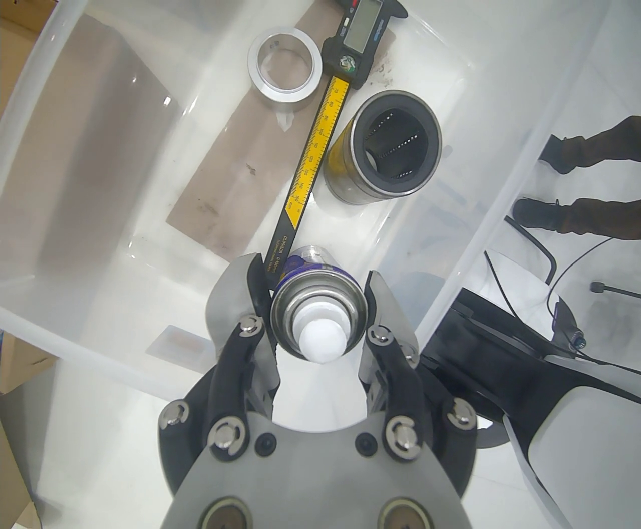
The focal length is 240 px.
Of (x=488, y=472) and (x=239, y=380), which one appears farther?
(x=488, y=472)

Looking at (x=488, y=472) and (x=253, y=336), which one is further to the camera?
(x=488, y=472)

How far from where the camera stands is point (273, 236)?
0.182 meters

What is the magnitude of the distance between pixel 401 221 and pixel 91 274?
232mm

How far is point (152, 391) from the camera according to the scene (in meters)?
0.098

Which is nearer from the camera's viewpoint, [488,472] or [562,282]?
[562,282]

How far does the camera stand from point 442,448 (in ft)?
0.205

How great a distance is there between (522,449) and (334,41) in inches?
24.73

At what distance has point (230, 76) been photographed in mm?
162

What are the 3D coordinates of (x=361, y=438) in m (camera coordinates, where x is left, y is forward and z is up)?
(-0.012, 0.060, -0.042)

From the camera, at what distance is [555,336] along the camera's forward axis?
668 mm

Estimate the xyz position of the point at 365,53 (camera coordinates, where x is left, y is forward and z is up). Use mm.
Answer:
(-33, 156, 152)

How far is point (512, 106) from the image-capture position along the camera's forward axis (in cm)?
13.0

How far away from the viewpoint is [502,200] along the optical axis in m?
0.108

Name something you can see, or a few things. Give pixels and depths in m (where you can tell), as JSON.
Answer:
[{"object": "spray can", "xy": [320, 306], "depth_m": 0.104}, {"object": "clear bin", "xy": [501, 191]}]

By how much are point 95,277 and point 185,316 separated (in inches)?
2.62

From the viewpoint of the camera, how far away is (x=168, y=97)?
14.5 cm

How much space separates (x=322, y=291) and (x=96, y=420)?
254mm
